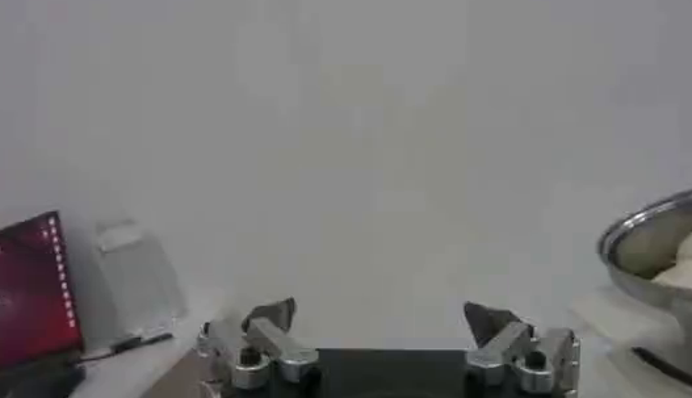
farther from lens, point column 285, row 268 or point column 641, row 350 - point column 285, row 268
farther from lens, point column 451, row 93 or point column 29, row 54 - point column 29, row 54
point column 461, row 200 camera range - 67.9 cm
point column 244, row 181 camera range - 73.9 cm
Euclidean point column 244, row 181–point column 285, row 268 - 16.4 cm
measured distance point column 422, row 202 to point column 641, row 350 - 39.1 cm
